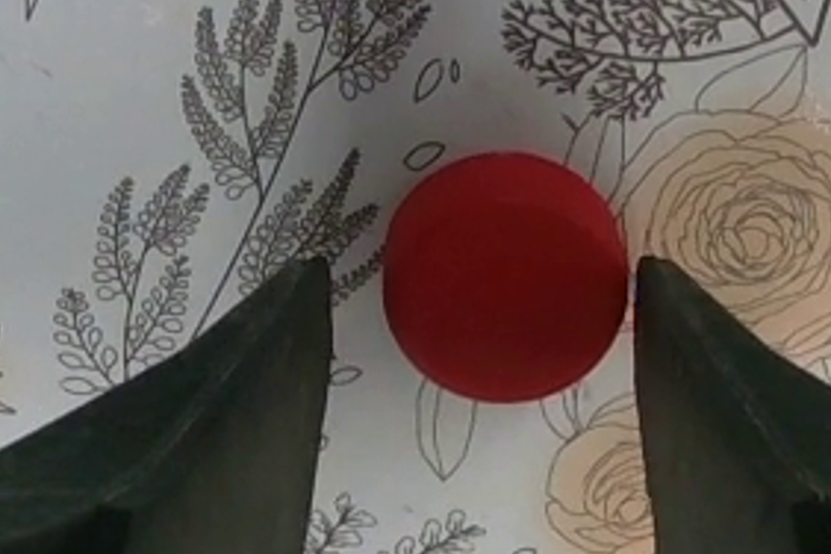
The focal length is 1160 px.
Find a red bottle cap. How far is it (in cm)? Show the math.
Location: (505, 254)
Edges: (506, 154), (506, 402)
Span in pixels = 402 - 154 = 248 px
True span ≈ 3.2 cm
Depth = focal length * true span / span in pixels = 1160 * 3.2 / 248 = 15.0 cm
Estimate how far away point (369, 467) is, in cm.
16.7
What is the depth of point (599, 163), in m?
0.153
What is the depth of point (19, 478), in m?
0.079
